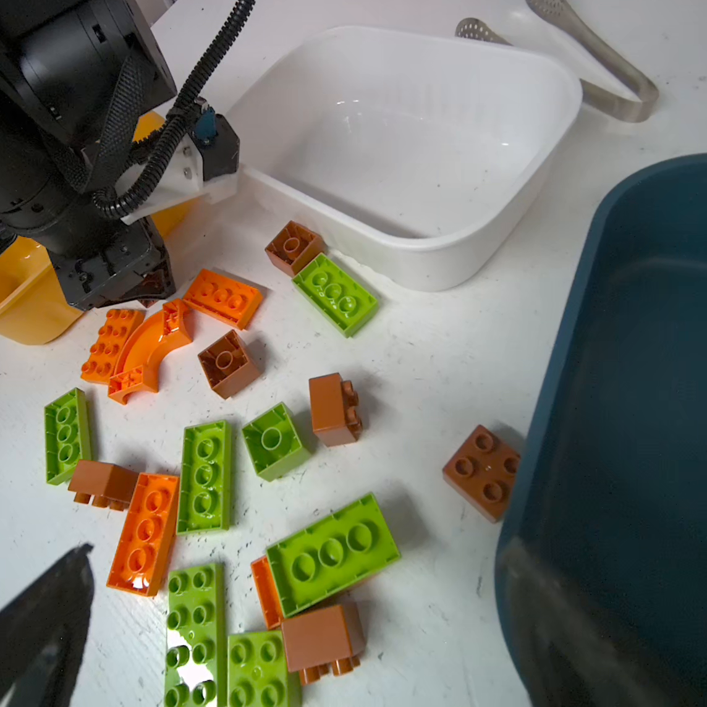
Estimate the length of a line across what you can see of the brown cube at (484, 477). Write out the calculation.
True size ~ 3.3 cm
Endpoints: (466, 499), (510, 447)
Apparent size = sqrt((510 - 466)**2 + (499 - 447)**2) = 68 px
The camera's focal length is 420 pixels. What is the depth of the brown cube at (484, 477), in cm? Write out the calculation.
Depth = focal length * true size / apparent size = 420 * 3.3 / 68 = 20.4 cm
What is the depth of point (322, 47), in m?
0.369
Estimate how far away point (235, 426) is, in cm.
29.1
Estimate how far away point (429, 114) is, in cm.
35.3
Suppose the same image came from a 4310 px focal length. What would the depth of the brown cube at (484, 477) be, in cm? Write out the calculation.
Depth = focal length * true size / apparent size = 4310 * 3.3 / 68 = 209.2 cm
